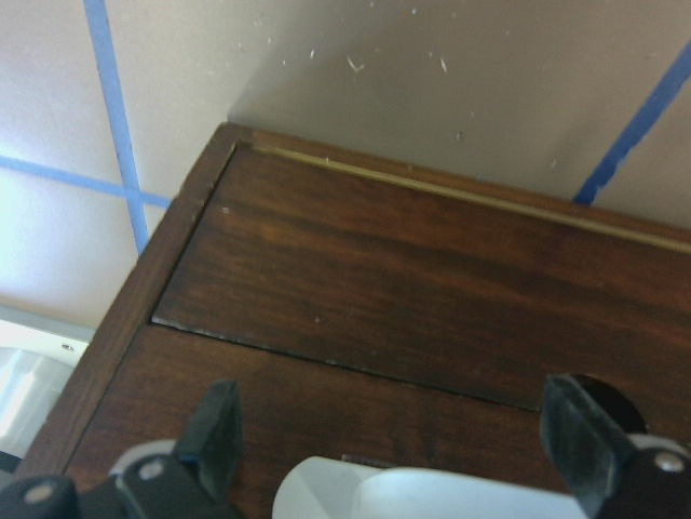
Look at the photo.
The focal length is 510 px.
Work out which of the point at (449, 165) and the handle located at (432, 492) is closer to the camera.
handle located at (432, 492)
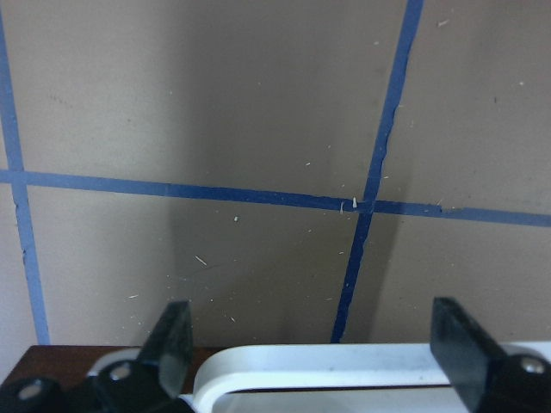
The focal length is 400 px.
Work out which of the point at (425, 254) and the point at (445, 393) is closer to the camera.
point at (445, 393)
